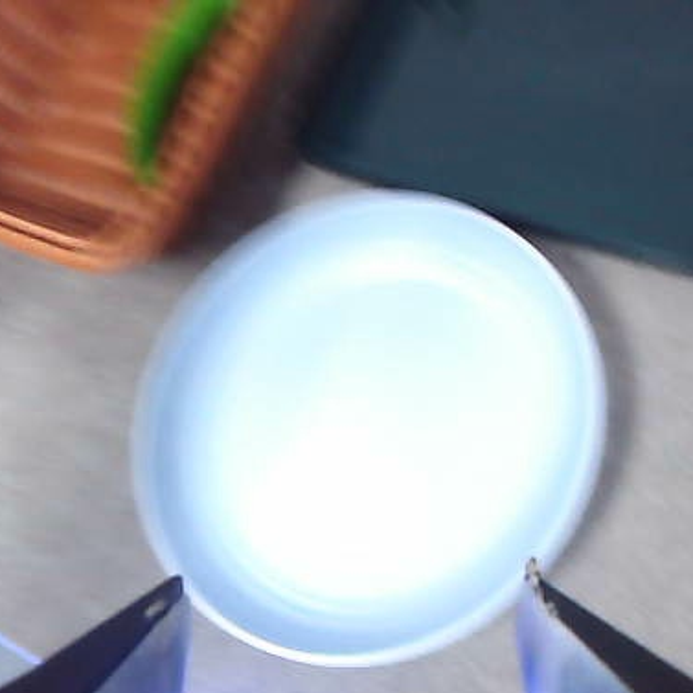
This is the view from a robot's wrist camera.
Lining up with the pepper at (171,65) — what's the left/right and up/down move for the gripper? I need it in millimeters. Leave out the unit. Use signs: + is right and up.
Answer: (-88, 95)
Lining up with the basket at (67,146) — what's the left/right and up/down move for the gripper? I need it in millimeters. Leave out the unit. Count right and up as positive.
Answer: (-159, 57)
How far off is the blue plate at (366,423) from the hand's fingertips? I need it in millimeters. Leave out the unit.
Answer: 232
